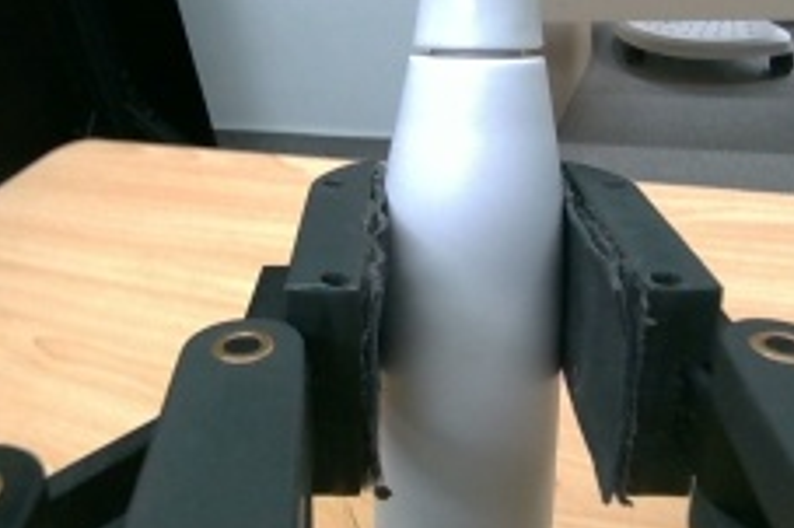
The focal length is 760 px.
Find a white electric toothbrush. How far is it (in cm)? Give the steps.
Position in the image: (470, 162)
Endpoints: (390, 176), (557, 180)
Apparent size = sqrt((557 - 390)**2 + (180 - 176)**2) = 167 px
True size ~ 2.1 cm
Distance from the camera = focal length * true size / apparent size = 760 * 2.1 / 167 = 9.6 cm
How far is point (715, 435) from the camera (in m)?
0.070
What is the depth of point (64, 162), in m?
0.532
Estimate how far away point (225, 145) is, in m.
1.696
